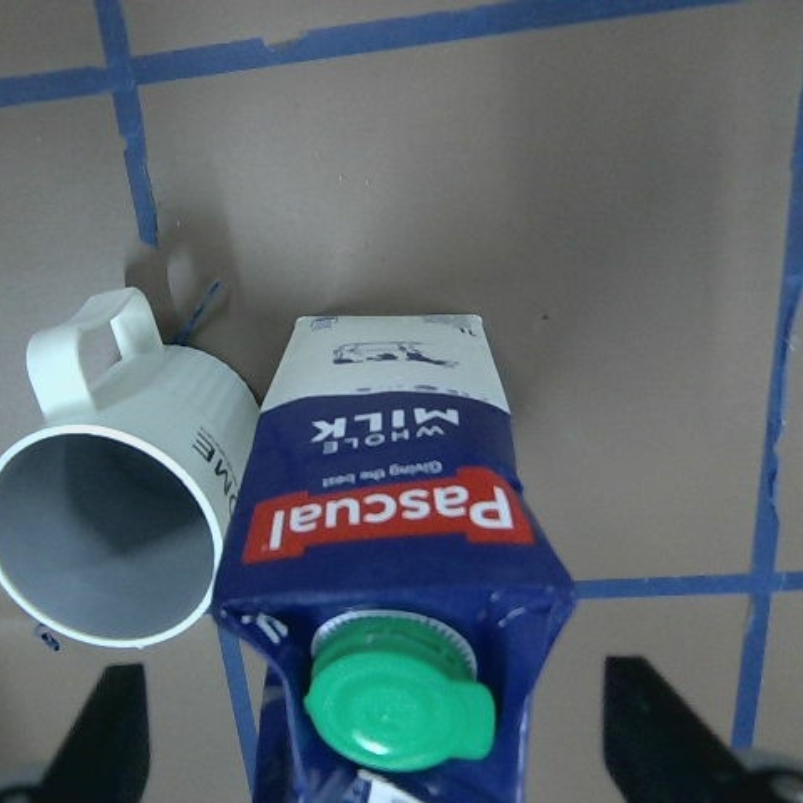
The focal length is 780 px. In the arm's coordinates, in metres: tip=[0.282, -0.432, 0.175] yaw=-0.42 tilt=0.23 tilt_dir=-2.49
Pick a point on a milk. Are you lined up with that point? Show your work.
Milk: at (393, 521)
Spot straight below the gripper: (370, 681)
Error right in the picture: about 0.004 m
Error up in the picture: about 0.030 m
Picture right, in the arm's axes = (cos(yaw), sin(yaw)) = (cos(-0.42), sin(-0.42)) = (0.913, -0.408)
Picture up, in the arm's axes = (-sin(yaw), cos(yaw)) = (0.408, 0.913)
Move = error right * picture right + error up * picture up = 0.004 * (0.913, -0.408) + 0.030 * (0.408, 0.913) = (0.016, 0.026) m
Target = tip + move = (0.282, -0.432) + (0.016, 0.026) = (0.298, -0.406) m
Length of the move = sqrt(0.016^2 + 0.026^2) = 0.031 m
Lined up (within 0.02 m)? 0.031 >= 0.02, so no
